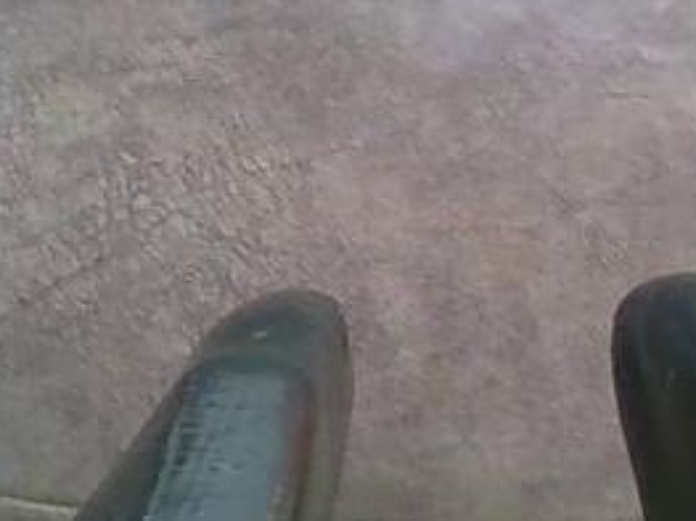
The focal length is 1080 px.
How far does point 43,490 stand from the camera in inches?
10.20

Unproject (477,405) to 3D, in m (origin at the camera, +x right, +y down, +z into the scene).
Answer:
(0.033, 0.037, 0.274)

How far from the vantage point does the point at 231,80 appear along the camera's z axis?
0.30m

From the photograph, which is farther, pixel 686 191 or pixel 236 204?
pixel 686 191

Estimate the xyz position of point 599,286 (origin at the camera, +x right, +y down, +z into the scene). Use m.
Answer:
(0.070, 0.007, 0.293)

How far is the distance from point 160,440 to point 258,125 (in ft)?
0.75

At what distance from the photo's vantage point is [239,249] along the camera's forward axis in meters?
0.27

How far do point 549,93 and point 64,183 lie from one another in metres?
0.15

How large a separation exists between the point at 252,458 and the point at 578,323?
0.755 feet

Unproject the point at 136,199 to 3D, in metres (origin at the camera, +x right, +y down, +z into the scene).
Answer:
(-0.054, -0.016, 0.272)

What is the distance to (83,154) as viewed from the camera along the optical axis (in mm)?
275

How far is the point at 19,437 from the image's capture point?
0.26 m

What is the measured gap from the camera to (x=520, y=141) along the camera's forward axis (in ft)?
1.02

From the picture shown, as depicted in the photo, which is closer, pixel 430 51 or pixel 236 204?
pixel 236 204

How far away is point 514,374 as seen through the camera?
0.911 ft

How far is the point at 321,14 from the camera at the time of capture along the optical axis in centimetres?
32.5

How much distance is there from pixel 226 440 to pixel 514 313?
0.22m

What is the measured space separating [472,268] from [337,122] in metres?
0.06

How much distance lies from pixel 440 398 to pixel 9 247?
11.3 centimetres

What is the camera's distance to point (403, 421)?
26.9cm
